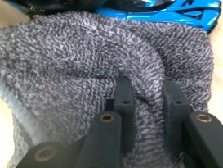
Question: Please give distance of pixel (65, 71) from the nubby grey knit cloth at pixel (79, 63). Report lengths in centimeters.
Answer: 0.8 cm

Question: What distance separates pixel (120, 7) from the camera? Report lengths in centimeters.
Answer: 11.2 cm

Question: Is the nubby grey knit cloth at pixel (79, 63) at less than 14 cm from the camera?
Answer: yes

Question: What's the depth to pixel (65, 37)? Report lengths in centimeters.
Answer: 8.9 cm

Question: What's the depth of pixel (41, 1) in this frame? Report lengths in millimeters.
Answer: 117 mm

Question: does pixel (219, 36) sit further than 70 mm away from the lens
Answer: yes

